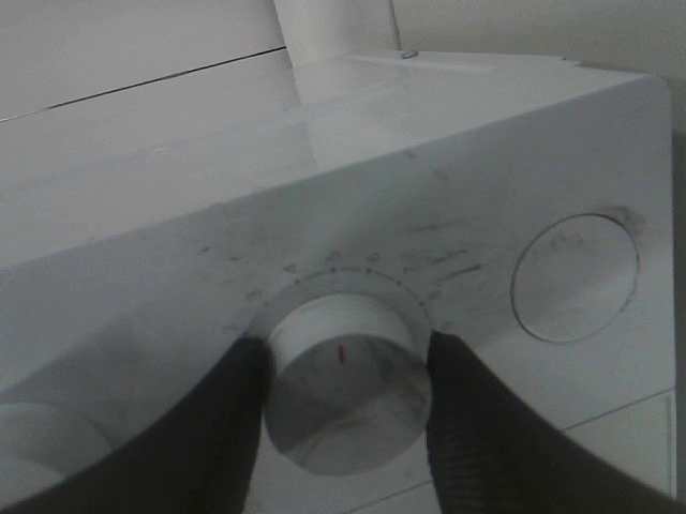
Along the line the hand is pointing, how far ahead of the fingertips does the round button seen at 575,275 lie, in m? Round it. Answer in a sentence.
Only counting the approach direction, the round button seen at 575,275 is forward of the fingertip plane by 0.02 metres.
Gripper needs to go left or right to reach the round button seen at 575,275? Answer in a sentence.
In the photo, the round button seen at 575,275 is found to the right of the gripper.
